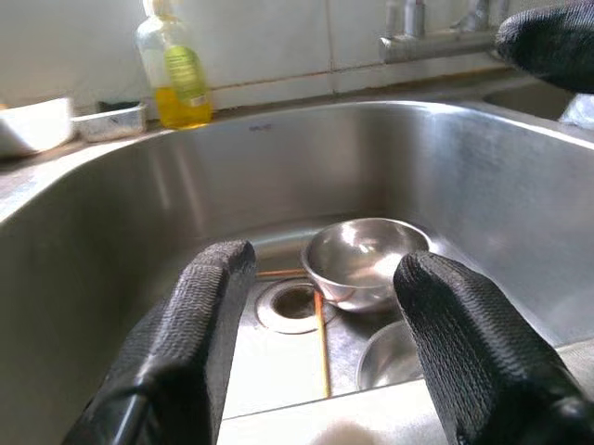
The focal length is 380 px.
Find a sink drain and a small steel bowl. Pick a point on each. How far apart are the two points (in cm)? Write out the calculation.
Sink drain: pixel (285, 308), depth ≈ 48.5 cm
Small steel bowl: pixel (351, 259), depth ≈ 48.5 cm
Offset across the image ≈ 10.6 cm
Depth offset = 48.5 - 48.5 = 0.0 cm
Distance = √(offset across the image² + depth offset²) = √(10.6² + 0.0²) = 10.6 cm
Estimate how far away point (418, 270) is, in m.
0.094
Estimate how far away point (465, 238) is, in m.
0.453
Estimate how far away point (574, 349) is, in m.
0.111
